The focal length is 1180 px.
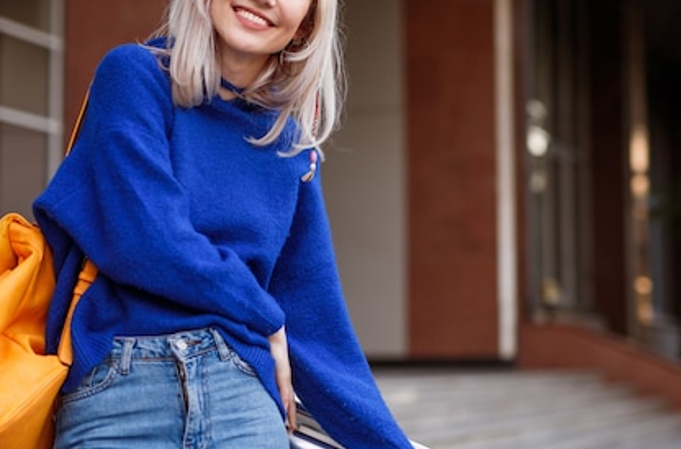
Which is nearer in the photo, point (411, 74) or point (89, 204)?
point (89, 204)

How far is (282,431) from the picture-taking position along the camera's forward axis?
6.22ft

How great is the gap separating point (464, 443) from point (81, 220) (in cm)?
562

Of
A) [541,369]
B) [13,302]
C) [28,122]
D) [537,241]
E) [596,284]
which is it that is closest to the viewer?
[13,302]

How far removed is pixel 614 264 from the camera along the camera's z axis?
1732 centimetres

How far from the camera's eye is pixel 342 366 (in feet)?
6.79

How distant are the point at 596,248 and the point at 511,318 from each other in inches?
242

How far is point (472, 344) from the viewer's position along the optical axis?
11.7m

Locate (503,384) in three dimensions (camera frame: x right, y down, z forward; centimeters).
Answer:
(134, 131, 965)

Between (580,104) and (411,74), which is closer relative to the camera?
(411,74)

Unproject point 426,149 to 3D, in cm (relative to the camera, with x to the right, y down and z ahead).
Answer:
(87, -76, 1197)

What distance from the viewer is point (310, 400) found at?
2.05 metres

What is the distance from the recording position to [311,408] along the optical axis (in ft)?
6.77

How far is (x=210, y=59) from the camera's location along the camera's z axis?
193cm

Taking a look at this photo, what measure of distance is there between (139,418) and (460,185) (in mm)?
10269

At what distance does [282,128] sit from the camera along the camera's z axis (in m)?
1.98

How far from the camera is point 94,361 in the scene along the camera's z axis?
176cm

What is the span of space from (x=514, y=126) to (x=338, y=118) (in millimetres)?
10091

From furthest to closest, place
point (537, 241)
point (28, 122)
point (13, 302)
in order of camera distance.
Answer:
point (537, 241) > point (28, 122) > point (13, 302)

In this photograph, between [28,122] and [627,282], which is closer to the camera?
[28,122]

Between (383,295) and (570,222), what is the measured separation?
5468 mm

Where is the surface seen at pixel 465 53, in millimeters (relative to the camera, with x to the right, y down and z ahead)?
(1273, -1740, 11939)

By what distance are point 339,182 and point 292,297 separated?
401 inches
